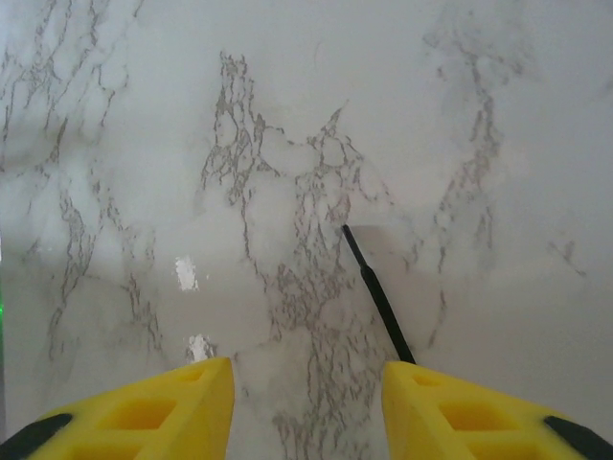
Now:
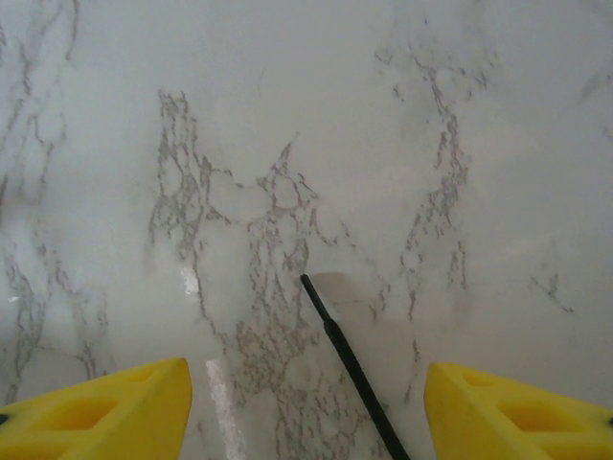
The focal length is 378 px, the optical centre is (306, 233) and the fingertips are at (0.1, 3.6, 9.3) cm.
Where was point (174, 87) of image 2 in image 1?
[235, 50]
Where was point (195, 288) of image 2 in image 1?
[242, 231]
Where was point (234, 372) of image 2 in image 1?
[272, 309]
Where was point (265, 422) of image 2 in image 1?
[299, 356]
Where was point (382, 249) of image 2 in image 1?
[418, 208]
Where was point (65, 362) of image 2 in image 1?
[110, 291]
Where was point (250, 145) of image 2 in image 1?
[303, 107]
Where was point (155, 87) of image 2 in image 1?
[217, 49]
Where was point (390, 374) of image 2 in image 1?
[417, 319]
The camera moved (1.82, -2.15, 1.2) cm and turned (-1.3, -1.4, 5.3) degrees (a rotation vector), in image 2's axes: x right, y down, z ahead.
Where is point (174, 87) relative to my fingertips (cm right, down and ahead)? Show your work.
Match in image 1: (235, 50)
Lens distortion: small
Corrected for the turn = (235, 50) rotated by (1.3, 1.4, -5.3) degrees = (227, 47)
Shift in x = 227 - 174 = 53 px
Pixels from centre = 227 - 306 = -79 px
Depth = (focal length × move right - pixels from centre × move ahead) / shift = (378 × 1.82 - (-79) × 1.2) / 53 = (687.96 - (-94.8)) / 53 = 782.76 / 53 = 14.8 cm
Right of the camera = (x - centre x) × depth / focal length = (174 - 306) × 14.8 / 378 = -5.2 cm
Down from the camera = (y - centre y) × depth / focal length = (87 - 233) × 14.8 / 378 = -5.7 cm
From the fingertips = (right, down, depth) - fingertips = (-5.2, -5.7, 14.8) - (0.1, 3.6, 9.3) = (-5.3, -9.3, 5.5) cm
Between the fingers? no
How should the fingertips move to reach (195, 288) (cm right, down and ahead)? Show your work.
Match in image 1: (242, 231)
Lens distortion: small
Corrected for the turn = (242, 231) rotated by (1.3, 1.4, -5.3) degrees = (251, 228)
Shift in y = 228 - 288 = -60 px
Pixels from centre = 228 - 233 = -5 px
Depth = (focal length × move down - pixels from centre × move ahead) / shift = (378 × (-2.15) - (-5) × 1.2) / (-60) = (-812.7 - (-6)) / (-60) = -806.7 / (-60) = 13.4 cm
Right of the camera = (x - centre x) × depth / focal length = (195 - 306) × 13.4 / 378 = -3.9 cm
Down from the camera = (y - centre y) × depth / focal length = (288 - 233) × 13.4 / 378 = 1.9 cm
From the fingertips = (right, down, depth) - fingertips = (-3.9, 1.9, 13.4) - (0.1, 3.6, 9.3) = (-4.0, -1.7, 4.1) cm
Between the fingers? no
